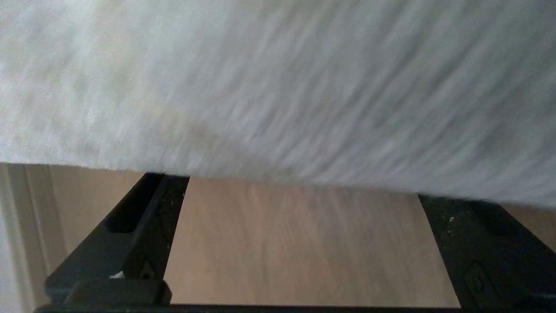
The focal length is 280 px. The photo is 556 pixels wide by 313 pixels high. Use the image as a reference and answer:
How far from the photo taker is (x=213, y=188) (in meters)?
0.21

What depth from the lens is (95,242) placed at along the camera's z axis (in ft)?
0.23
